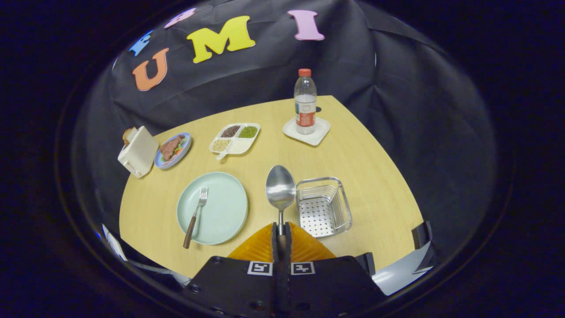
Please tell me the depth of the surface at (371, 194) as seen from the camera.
around 282 mm
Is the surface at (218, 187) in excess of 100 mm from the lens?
yep
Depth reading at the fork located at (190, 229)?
around 225 mm
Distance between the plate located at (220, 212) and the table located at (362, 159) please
around 397 mm
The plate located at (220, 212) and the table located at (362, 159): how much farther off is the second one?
around 72 mm
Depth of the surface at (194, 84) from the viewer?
around 534 mm
